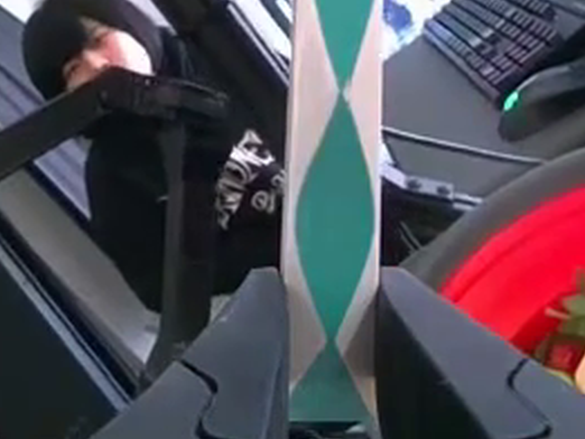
**Question:** Say the depth of pixel (25, 254).
**Answer:** 262.1 cm.

**Question:** Say the depth of pixel (3, 386).
**Answer:** 281.0 cm.

**Question:** Say the depth of pixel (413, 59).
**Answer:** 115.2 cm.

**Question:** Say the depth of pixel (451, 321).
**Answer:** 8.7 cm.

**Question:** Say the depth of pixel (41, 377).
**Answer:** 273.7 cm.

